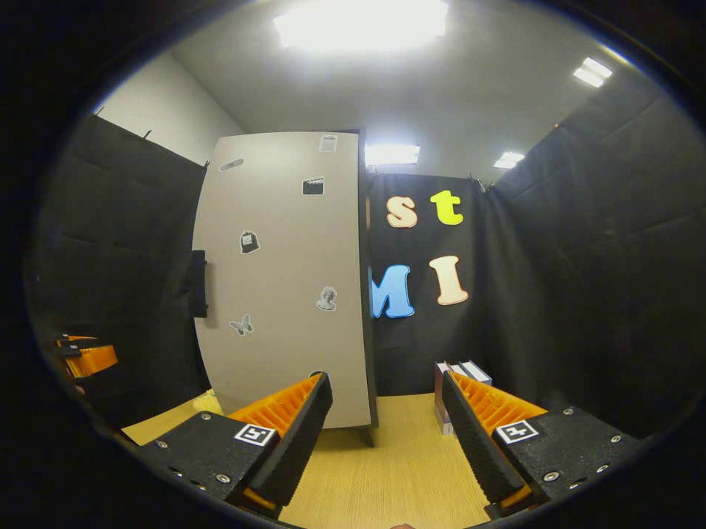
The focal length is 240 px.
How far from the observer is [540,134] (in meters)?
1.76

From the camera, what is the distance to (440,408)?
1.753 feet

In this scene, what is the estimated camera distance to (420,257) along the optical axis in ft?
3.79

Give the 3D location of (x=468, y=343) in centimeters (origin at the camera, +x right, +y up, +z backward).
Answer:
(53.0, -42.4, -94.9)

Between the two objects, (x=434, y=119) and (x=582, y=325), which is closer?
(x=582, y=325)

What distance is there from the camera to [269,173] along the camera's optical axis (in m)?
0.47

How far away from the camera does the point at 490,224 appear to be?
3.711 ft

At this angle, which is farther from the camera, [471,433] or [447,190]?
[447,190]

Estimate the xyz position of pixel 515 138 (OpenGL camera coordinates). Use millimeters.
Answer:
(1949, 1844, -2001)

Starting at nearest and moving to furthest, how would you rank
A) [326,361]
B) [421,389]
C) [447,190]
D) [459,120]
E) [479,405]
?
[479,405]
[326,361]
[421,389]
[447,190]
[459,120]

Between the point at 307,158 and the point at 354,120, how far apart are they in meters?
2.17

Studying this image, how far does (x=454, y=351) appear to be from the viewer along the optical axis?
94.7 cm

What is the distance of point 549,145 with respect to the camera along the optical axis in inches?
25.00

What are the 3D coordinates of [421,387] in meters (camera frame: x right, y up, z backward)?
(0.292, -0.641, -0.905)

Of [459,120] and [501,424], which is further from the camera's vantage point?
[459,120]

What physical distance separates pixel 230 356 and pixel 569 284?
106.6cm

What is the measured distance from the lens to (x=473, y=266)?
1100mm

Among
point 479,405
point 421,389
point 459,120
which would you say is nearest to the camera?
point 479,405

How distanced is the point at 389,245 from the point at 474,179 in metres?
0.86

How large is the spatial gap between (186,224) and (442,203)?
139.5cm

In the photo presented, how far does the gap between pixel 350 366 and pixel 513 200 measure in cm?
115.2

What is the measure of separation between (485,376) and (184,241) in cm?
124.6

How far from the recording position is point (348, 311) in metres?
0.44
